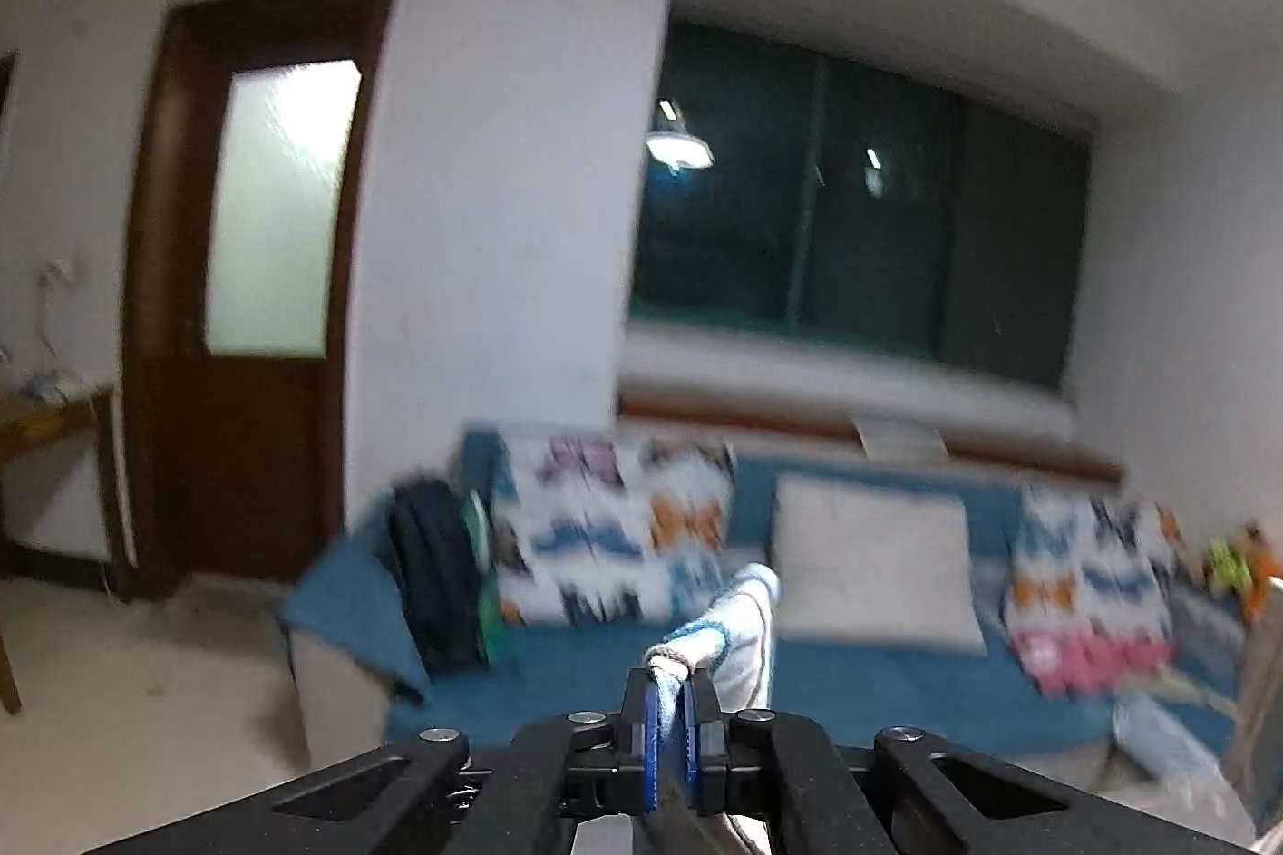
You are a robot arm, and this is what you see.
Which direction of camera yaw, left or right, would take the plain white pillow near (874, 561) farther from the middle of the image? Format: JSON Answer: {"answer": "left"}
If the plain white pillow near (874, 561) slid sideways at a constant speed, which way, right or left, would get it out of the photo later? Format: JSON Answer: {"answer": "left"}
